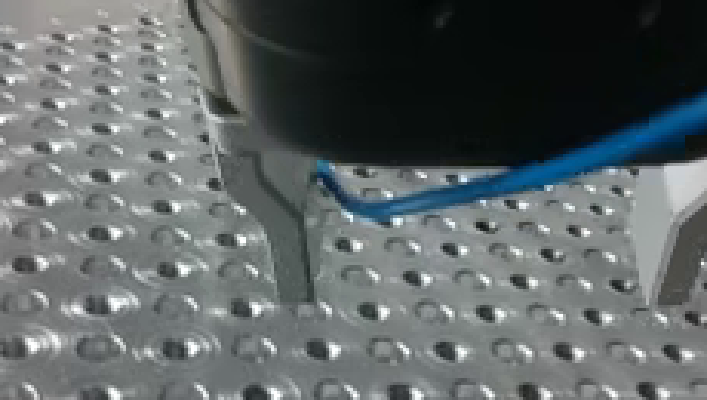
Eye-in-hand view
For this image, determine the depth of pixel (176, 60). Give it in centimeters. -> 32.0
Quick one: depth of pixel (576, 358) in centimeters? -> 20.6
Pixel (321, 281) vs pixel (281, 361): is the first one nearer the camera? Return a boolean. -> false
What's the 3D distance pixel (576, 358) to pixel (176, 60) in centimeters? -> 17.8
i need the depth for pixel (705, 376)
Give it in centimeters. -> 20.5
